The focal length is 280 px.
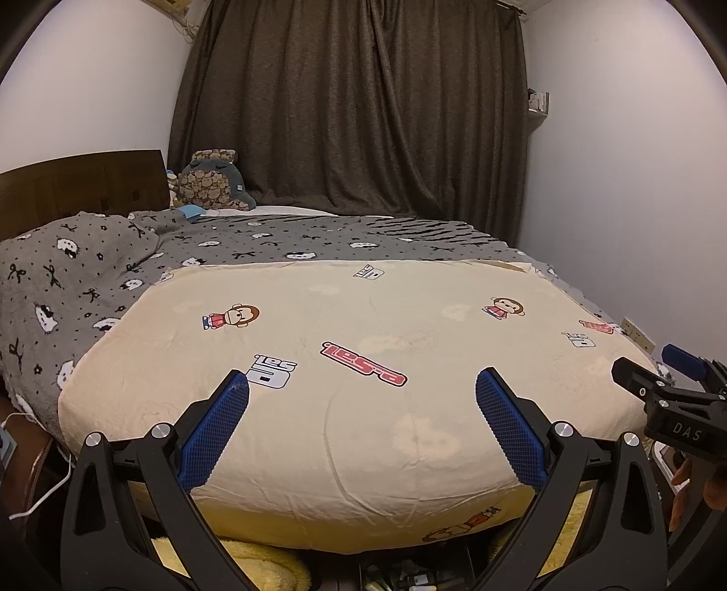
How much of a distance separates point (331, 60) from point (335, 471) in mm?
1979

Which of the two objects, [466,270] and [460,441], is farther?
[466,270]

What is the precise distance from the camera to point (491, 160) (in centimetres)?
167.3

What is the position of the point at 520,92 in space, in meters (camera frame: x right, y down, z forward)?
(1.138, -1.465, 1.414)

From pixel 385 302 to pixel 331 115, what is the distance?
1.446 meters

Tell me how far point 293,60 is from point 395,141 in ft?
2.977

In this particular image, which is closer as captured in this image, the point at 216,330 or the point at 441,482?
the point at 441,482

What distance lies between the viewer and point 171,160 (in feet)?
4.775

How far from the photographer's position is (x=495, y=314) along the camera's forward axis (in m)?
0.568

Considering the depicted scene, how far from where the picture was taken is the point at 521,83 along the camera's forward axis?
54.02 inches

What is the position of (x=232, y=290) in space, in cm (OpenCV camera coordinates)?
(-31.5, -0.7, 61.6)

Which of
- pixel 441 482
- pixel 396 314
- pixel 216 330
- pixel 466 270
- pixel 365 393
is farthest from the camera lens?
pixel 466 270

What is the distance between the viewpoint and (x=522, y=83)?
1370mm

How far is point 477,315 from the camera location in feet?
1.850

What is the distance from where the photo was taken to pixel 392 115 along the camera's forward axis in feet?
4.861

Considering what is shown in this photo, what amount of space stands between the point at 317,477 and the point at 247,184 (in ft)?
6.155

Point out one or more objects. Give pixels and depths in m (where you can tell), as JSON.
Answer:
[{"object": "cream quilt", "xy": [364, 364], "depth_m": 0.411}, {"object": "grey patterned blanket", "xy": [82, 277]}, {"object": "wooden headboard", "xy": [82, 187]}, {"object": "stuffed toy", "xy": [211, 187], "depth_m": 1.499}]

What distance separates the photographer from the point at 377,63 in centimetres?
134.6
